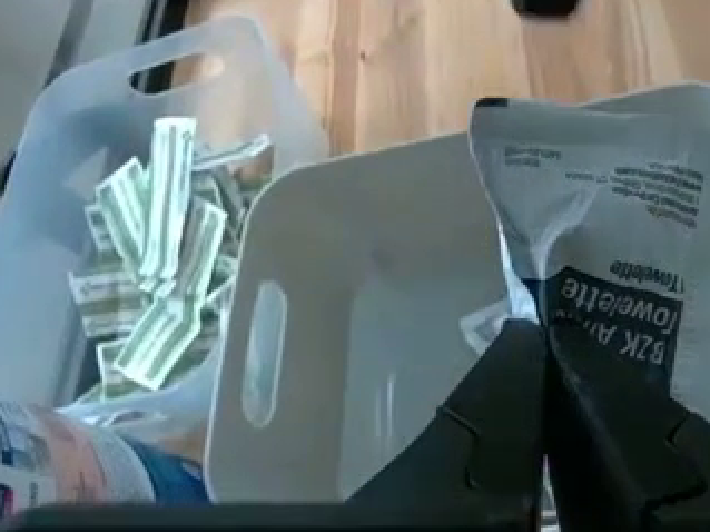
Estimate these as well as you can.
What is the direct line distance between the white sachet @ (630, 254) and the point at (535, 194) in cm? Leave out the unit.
1.7
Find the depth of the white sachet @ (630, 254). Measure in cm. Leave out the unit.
10.1
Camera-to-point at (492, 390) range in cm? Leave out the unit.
7.9
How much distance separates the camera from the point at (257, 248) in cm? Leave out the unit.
29.7
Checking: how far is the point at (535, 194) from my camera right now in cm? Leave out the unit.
10.0
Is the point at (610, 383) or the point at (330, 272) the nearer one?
point at (610, 383)
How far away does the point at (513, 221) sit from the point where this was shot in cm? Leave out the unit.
10.0
